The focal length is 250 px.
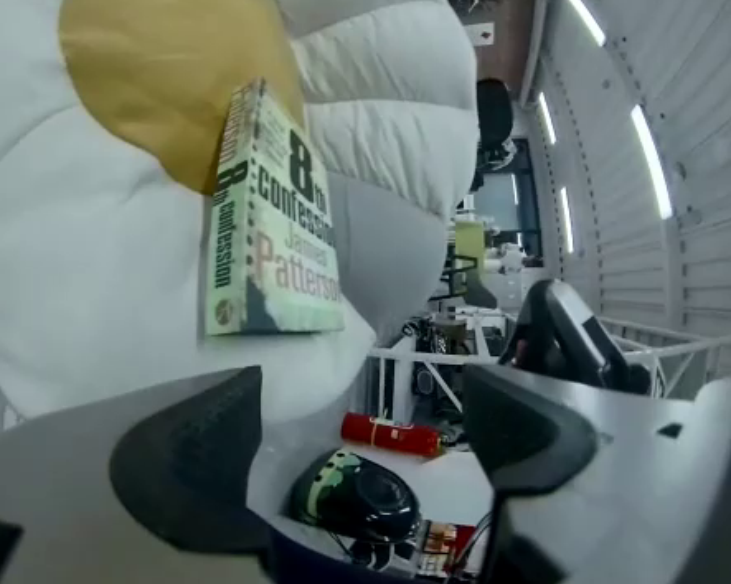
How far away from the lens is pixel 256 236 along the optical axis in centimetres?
18.5

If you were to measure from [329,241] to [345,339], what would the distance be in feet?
0.435

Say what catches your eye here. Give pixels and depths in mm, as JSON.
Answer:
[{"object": "book", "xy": [274, 221], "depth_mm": 208}]

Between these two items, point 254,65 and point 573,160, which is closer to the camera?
point 254,65

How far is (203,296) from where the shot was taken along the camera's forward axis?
188mm

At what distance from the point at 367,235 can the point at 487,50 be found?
6.007m

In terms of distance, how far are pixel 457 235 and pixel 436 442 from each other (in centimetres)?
242.4

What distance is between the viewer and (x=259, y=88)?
0.184 metres

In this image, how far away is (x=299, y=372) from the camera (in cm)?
26.4

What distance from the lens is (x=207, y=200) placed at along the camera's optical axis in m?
0.216

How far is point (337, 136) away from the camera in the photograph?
383mm

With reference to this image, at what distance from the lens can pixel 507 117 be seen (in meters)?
0.973

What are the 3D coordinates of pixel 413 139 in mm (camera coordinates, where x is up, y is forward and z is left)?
(273, 392, -89)

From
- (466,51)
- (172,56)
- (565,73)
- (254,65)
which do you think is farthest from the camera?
(565,73)

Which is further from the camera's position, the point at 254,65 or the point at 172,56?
the point at 254,65

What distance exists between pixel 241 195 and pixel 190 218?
0.204ft

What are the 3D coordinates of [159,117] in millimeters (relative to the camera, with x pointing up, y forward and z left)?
(146, 148, 186)

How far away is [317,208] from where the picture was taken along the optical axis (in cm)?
29.2
